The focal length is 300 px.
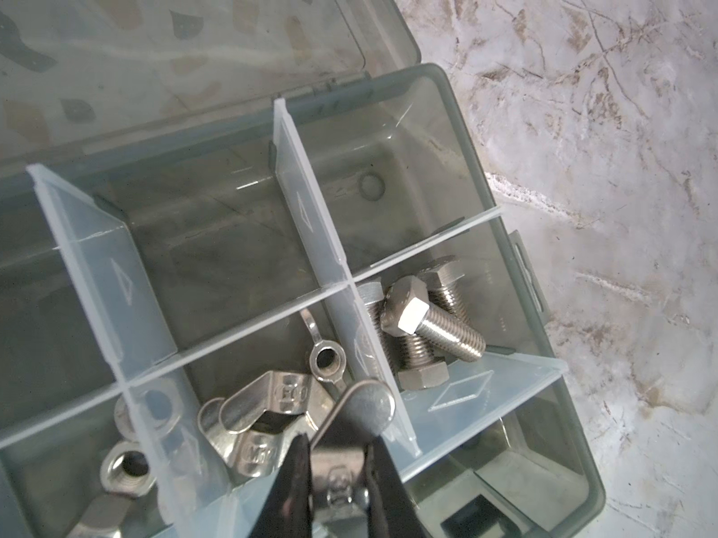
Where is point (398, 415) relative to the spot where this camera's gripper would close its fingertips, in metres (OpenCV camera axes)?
(0.019, -0.006, 0.010)

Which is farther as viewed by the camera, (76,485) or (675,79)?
(675,79)

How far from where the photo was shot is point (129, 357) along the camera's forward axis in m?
0.09

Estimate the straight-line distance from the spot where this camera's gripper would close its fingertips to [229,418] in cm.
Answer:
5.6

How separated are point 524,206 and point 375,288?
0.13 meters

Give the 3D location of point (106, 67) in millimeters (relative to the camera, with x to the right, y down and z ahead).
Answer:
(-117, -87, 136)

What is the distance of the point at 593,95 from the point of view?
228 mm

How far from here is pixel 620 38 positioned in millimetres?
242

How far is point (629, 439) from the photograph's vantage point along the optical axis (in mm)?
207

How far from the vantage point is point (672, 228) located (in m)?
0.24

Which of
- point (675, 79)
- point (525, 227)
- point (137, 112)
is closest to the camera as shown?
point (137, 112)

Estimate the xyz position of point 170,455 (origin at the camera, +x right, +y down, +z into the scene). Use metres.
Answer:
(-0.058, 0.054, 0.088)

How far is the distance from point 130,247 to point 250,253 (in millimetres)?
49

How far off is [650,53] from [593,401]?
250 mm

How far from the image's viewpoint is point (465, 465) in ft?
0.55

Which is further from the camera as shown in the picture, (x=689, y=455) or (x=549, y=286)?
(x=689, y=455)

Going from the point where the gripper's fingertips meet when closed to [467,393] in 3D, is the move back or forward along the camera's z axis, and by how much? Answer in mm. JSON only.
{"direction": "forward", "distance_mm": 36}

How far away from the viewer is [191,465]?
4.00 inches

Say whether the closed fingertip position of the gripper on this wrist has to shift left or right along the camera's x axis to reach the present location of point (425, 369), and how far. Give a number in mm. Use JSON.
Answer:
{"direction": "right", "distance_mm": 36}

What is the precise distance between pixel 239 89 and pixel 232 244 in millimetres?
75

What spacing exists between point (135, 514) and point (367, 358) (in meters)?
0.11

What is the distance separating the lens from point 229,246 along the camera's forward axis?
141 mm

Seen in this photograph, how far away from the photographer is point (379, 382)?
0.298 feet

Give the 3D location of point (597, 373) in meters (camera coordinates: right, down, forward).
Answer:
(0.155, 0.064, 0.204)

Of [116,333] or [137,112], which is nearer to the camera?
[116,333]

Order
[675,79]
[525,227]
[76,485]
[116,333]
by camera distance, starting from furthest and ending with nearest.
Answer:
[675,79]
[525,227]
[76,485]
[116,333]

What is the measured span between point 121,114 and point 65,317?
8.8cm
